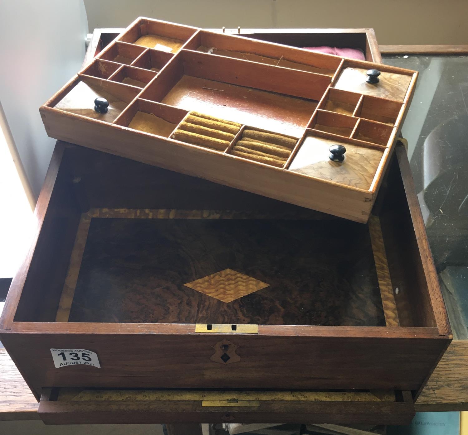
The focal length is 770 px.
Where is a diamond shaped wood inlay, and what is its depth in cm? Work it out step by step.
Position in the image: (227, 285)
Edges: (184, 284), (269, 284)
Size in pixels = 269 − 184 = 85 px
True size ≈ 7.3 cm
Depth = focal length × true size / size in pixels = 770 × 7.3 / 85 = 66.1 cm
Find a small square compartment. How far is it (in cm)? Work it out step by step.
Position in the image: (337, 170)
Edges: (295, 154), (377, 167)
Size in pixels = √((377 − 295)² + (167 − 154)²) = 83 px
True size ≈ 6.3 cm
Depth = focal length × true size / size in pixels = 770 × 6.3 / 83 = 58.4 cm
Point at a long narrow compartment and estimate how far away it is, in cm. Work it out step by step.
Position in the image: (239, 91)
Edges: (154, 80), (317, 102)
Size in pixels = √((317 − 154)² + (102 − 80)²) = 164 px
True size ≈ 14.9 cm
Depth = focal length × true size / size in pixels = 770 × 14.9 / 164 = 70.0 cm
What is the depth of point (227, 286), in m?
0.659
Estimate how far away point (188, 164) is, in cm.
61.2
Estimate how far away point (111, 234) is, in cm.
69.6
